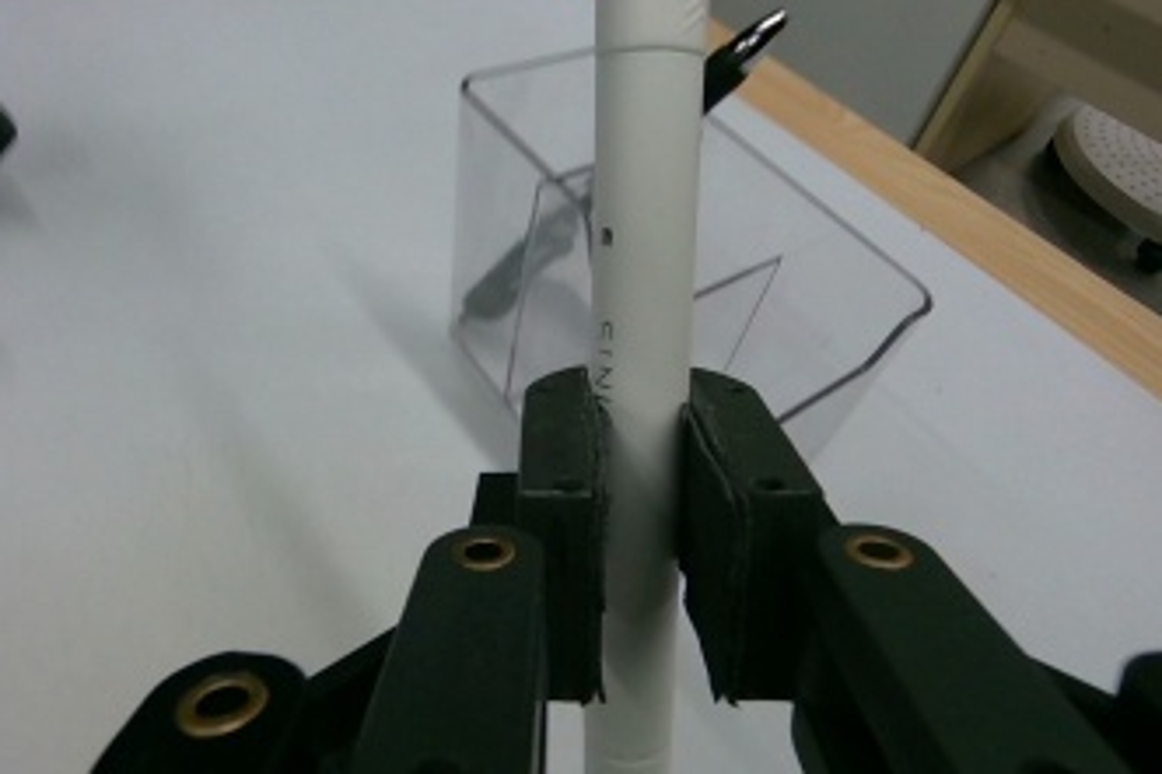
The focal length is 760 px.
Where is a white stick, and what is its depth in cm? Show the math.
Pixel: (635, 369)
Edges: (596, 379), (687, 383)
Apparent size = sqrt((687 - 596)**2 + (383 - 379)**2) = 91 px
Actual size ~ 1.1 cm
Distance from the camera = focal length * actual size / apparent size = 760 * 1.1 / 91 = 9.2 cm
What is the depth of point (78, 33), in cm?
37.5
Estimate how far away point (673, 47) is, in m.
0.08
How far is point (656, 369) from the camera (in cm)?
8.9
